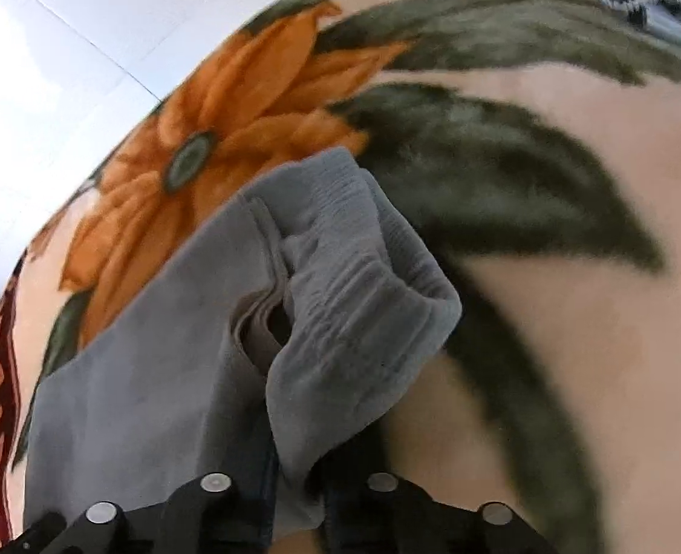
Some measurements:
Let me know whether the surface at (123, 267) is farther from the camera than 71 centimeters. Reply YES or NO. NO
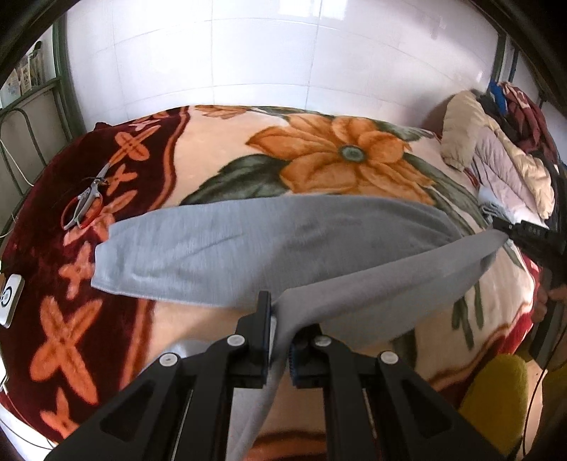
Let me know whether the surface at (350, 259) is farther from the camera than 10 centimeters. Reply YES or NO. YES
